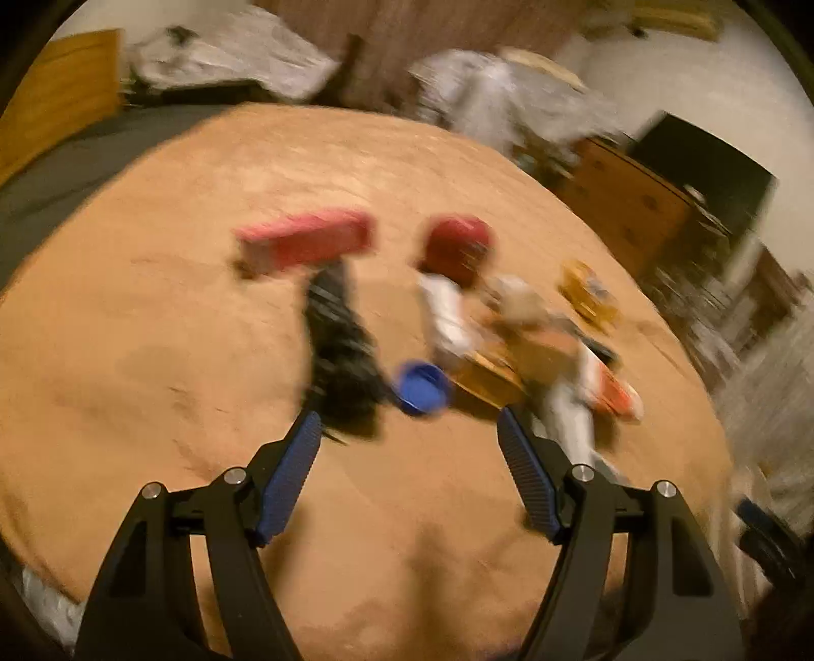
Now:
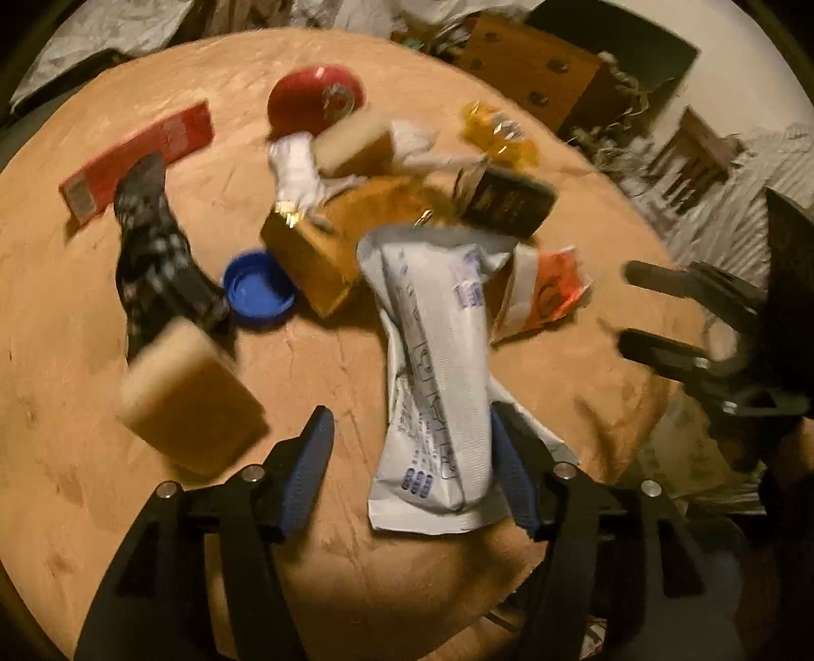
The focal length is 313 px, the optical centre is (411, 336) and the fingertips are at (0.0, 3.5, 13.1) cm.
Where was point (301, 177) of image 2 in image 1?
[461, 323]
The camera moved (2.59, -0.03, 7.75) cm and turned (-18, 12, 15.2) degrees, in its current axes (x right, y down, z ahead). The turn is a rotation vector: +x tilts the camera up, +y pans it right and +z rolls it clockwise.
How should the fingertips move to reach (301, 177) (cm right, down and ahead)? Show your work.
In image 1: (461, 323)
Lens distortion: too large to triangulate
Depth by eye ≈ 14.7 cm
Right of the camera ≈ -6.0 cm
Down from the camera ≈ -8.6 cm
Offset = (right, down, depth) - fingertips = (-6.0, -8.6, 14.7) - (0.0, 3.5, 13.1) = (-6.0, -12.1, 1.6) cm
Would the fingertips close on that exact spot? no
